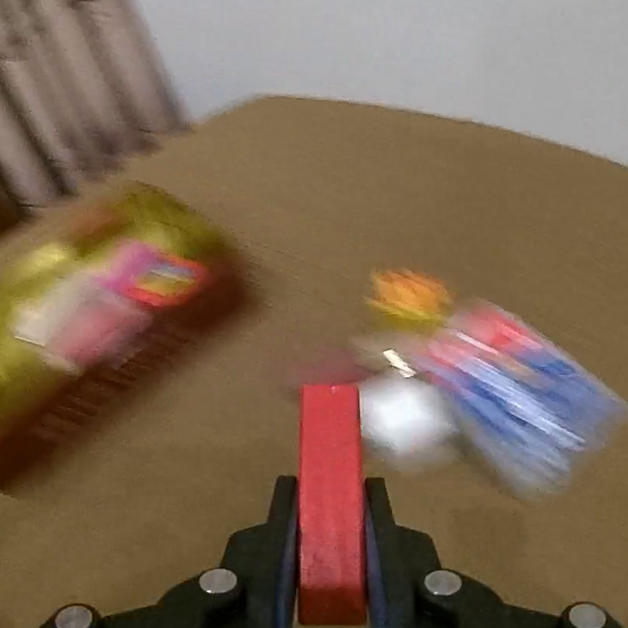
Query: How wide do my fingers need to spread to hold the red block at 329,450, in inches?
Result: 0.6
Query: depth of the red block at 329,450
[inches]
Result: 4.5
